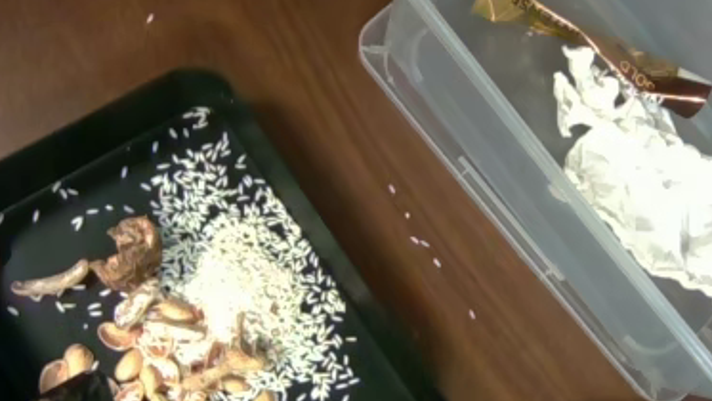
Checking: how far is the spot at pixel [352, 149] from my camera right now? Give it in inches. About 15.8in.
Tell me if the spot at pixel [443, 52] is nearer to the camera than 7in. No.
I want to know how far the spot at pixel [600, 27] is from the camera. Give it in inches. About 17.2in.
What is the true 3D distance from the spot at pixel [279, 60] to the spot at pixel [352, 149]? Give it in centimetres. About 7.6cm.
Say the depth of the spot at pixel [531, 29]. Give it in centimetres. About 42.8cm.
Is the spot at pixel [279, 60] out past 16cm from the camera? Yes.
